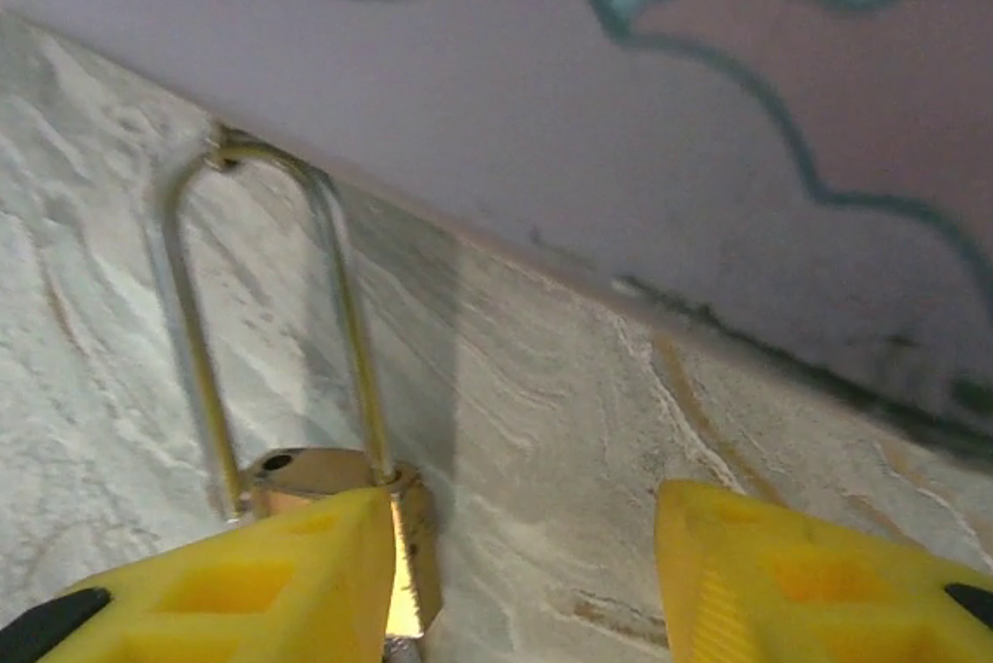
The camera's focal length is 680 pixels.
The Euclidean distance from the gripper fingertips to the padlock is 4 cm.
